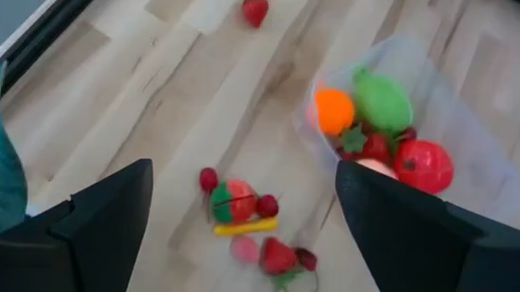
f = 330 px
Taking the red strawberry at [279, 259] as the fixed target, in which direction, right or left, must the red tomato at [425, 170] travel within the frame?

left

In screen terms, is the red tomato at [425, 170] up or down from the red strawberry at [279, 259]?

up

